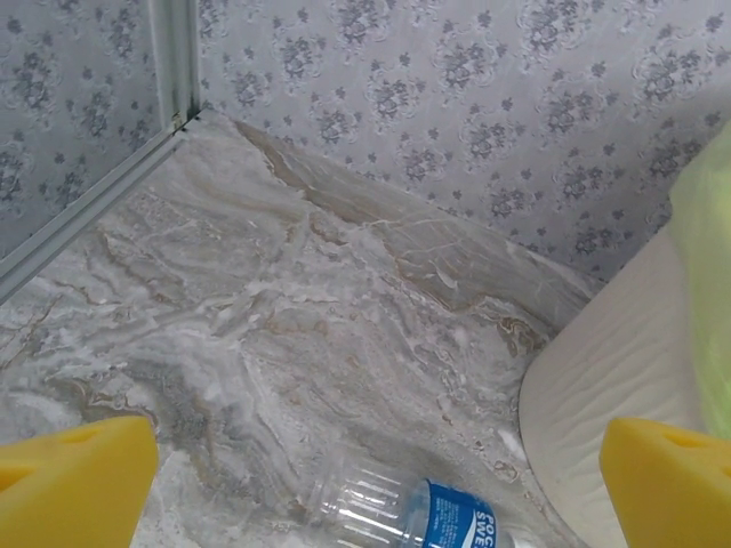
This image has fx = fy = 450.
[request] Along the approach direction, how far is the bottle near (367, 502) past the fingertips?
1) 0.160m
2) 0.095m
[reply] 1)
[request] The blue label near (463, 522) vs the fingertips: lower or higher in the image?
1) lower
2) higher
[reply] 1)
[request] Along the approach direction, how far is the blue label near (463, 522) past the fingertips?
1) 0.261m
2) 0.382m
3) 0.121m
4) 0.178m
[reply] 3)
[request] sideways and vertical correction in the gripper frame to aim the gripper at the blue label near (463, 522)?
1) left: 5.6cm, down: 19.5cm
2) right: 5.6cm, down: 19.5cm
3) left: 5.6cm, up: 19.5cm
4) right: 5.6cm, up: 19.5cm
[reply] 2)
